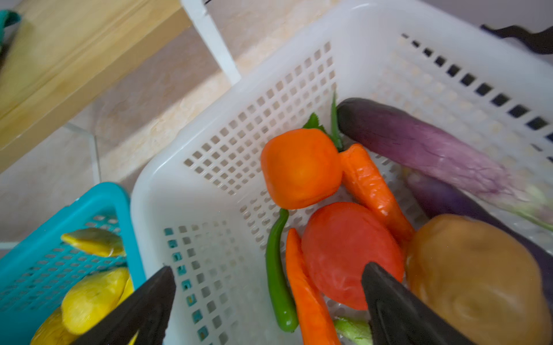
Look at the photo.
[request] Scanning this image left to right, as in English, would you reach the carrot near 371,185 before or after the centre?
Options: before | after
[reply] after
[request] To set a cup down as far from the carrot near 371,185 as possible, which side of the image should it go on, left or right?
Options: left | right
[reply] left
